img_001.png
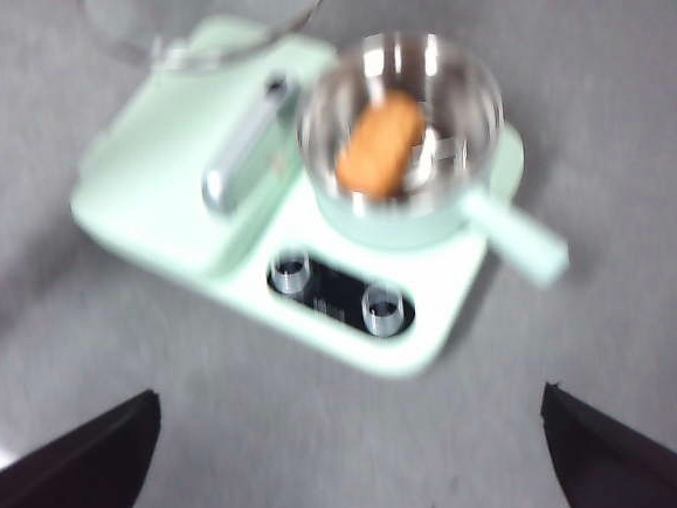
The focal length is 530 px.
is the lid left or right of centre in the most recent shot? left
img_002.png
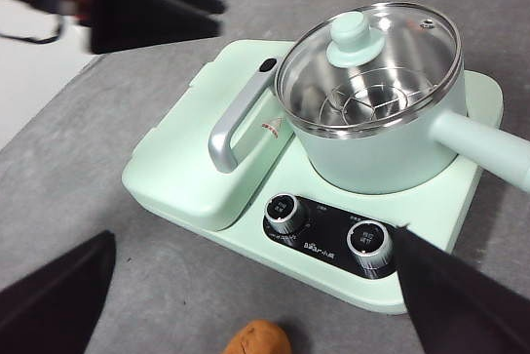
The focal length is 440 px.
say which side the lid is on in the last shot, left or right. right
